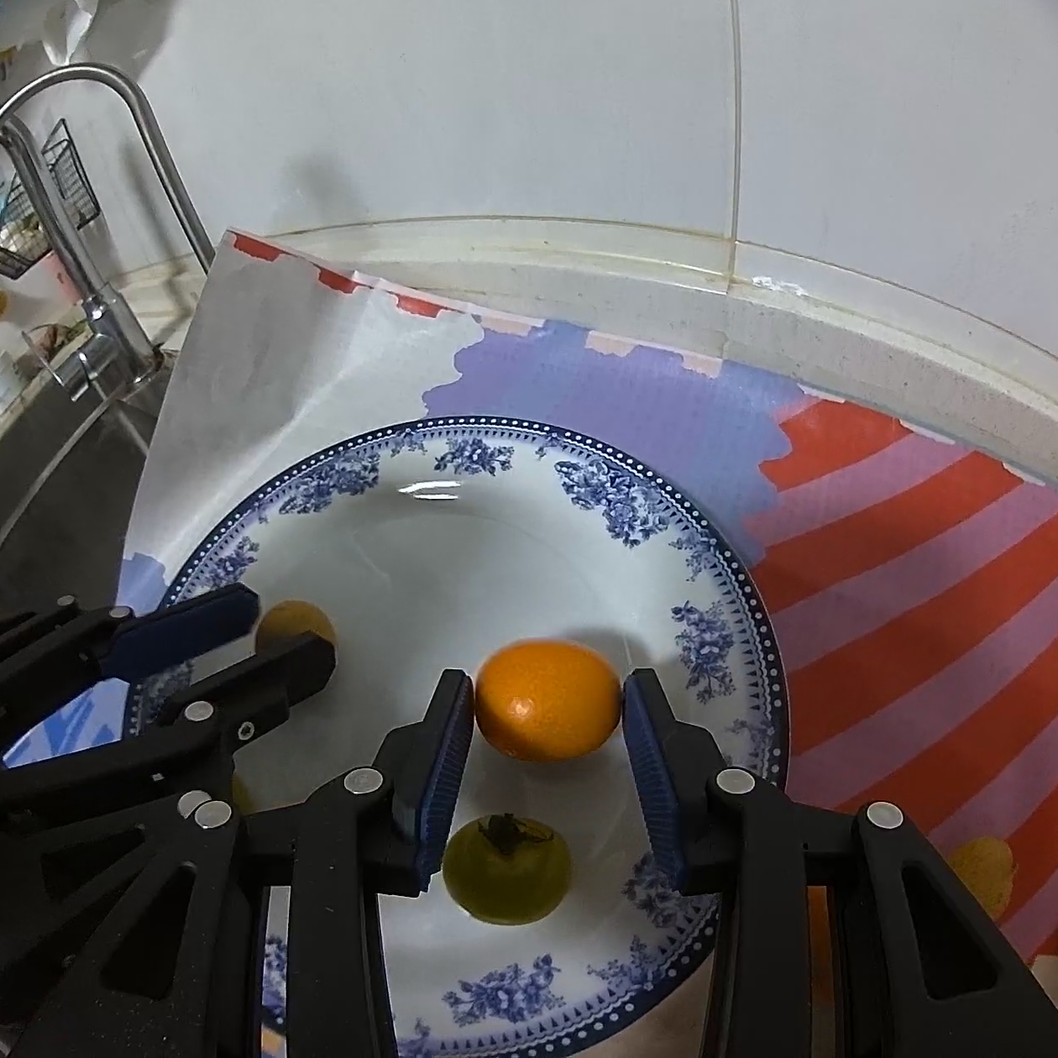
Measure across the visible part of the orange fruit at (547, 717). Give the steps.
Physical size: about 2.8 cm
Edge pixels: (547, 641), (547, 761)
Apparent size = 761 - 641 = 120 px
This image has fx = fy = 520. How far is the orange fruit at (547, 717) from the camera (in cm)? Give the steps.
Depth = focal length * physical size / apparent size = 520 * 2.8 / 120 = 12.1 cm
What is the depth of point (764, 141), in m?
0.131
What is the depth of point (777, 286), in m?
0.177
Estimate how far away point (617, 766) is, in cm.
12.5
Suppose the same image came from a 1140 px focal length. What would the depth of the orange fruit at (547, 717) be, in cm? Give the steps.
Depth = focal length * physical size / apparent size = 1140 * 2.8 / 120 = 26.6 cm
